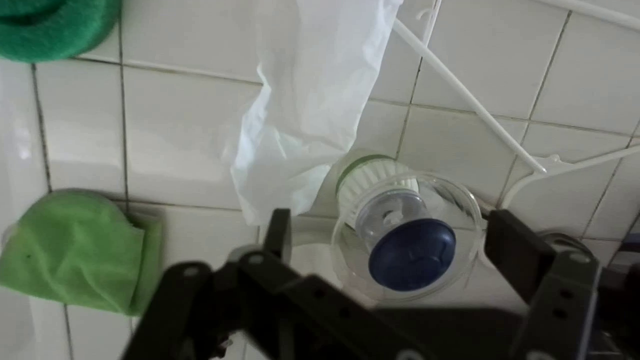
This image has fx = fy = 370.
**Question:** Please report the distance between the lens and point (533, 228).
(A) 0.372 meters
(B) 1.313 meters
(C) 0.699 meters
(D) 2.468 meters
**Answer:** (A) 0.372 meters

**Question:** Please report the distance between the lens and point (338, 151).
(A) 0.196 meters
(B) 0.132 meters
(C) 0.434 meters
(D) 0.292 meters
**Answer:** (D) 0.292 meters

**Question:** Please report the distance between the lens and point (585, 230).
(A) 0.382 meters
(B) 0.196 meters
(C) 0.745 meters
**Answer:** (A) 0.382 meters

**Question:** Please report the distance between the lens and point (66, 218).
(A) 0.138 meters
(B) 0.297 meters
**Answer:** (B) 0.297 meters

**Question:** Please report the distance between the lens and point (459, 192).
(A) 0.185 meters
(B) 0.100 meters
(C) 0.342 meters
**Answer:** (C) 0.342 meters

